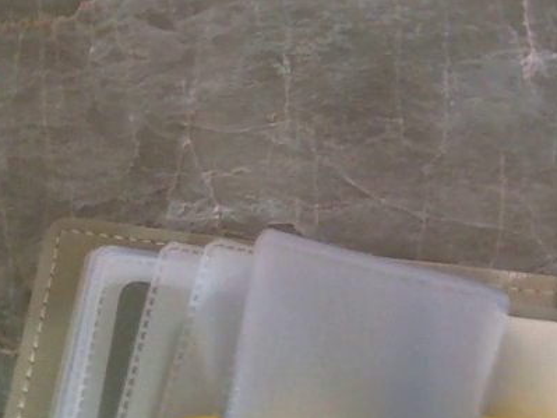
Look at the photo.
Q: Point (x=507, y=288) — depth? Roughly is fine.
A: About 97 millimeters
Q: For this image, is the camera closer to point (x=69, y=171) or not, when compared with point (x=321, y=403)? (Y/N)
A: N
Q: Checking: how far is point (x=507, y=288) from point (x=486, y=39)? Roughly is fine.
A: About 50 millimeters
